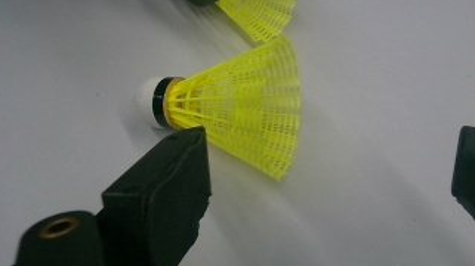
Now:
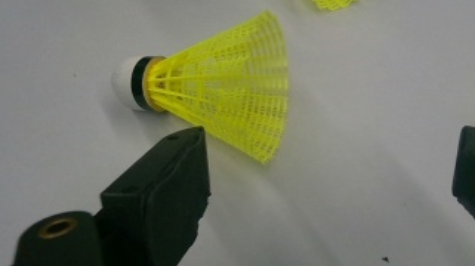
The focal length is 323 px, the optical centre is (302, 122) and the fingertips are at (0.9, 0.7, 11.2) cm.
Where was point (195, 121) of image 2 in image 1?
[213, 139]
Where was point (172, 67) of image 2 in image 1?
[191, 88]
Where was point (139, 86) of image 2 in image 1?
[160, 106]
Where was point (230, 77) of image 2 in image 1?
[245, 98]
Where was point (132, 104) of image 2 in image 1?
[152, 122]
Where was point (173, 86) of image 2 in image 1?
[192, 106]
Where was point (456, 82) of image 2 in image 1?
[462, 99]
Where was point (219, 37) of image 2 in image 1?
[237, 60]
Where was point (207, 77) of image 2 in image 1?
[225, 98]
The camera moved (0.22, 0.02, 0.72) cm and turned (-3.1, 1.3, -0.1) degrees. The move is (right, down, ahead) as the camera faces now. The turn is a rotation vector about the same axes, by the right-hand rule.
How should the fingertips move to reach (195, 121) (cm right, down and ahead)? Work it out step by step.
In image 1: (213, 139)
Lens distortion: small
Without the rotation = (213, 139) rotated by (3.1, -1.3, 0.1) degrees = (205, 121)
Shift in x = 205 - 195 = 10 px
Pixels from centre = 205 - 302 = -97 px
Depth = (focal length * move right - pixels from centre * move ahead) / shift = (323 * 0.22 - (-97) * 0.72) / 10 = (71.06 - (-69.84)) / 10 = 140.9 / 10 = 14.1 cm
Right of the camera = (x - centre x) * depth / focal length = (195 - 302) * 14.1 / 323 = -4.7 cm
Down from the camera = (y - centre y) * depth / focal length = (121 - 122) * 14.1 / 323 = 0.0 cm
From the fingertips = (right, down, depth) - fingertips = (-4.7, 0.0, 14.1) - (0.9, 0.7, 11.2) = (-5.6, -0.7, 2.9) cm
Is that point where the fingertips would close? no
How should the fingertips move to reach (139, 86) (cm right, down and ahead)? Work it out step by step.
In image 1: (160, 106)
Lens distortion: small
Without the rotation = (160, 106) rotated by (3.1, -1.3, 0.1) degrees = (151, 88)
Shift in x = 151 - 139 = 12 px
Pixels from centre = 151 - 302 = -151 px
Depth = (focal length * move right - pixels from centre * move ahead) / shift = (323 * 0.22 - (-151) * 0.72) / 12 = (71.06 - (-108.72)) / 12 = 179.78 / 12 = 15.0 cm
Right of the camera = (x - centre x) * depth / focal length = (139 - 302) * 15.0 / 323 = -7.6 cm
Down from the camera = (y - centre y) * depth / focal length = (86 - 122) * 15.0 / 323 = -1.7 cm
From the fingertips = (right, down, depth) - fingertips = (-7.6, -1.7, 15.0) - (0.9, 0.7, 11.2) = (-8.5, -2.4, 3.8) cm
Is that point where the fingertips would close? no
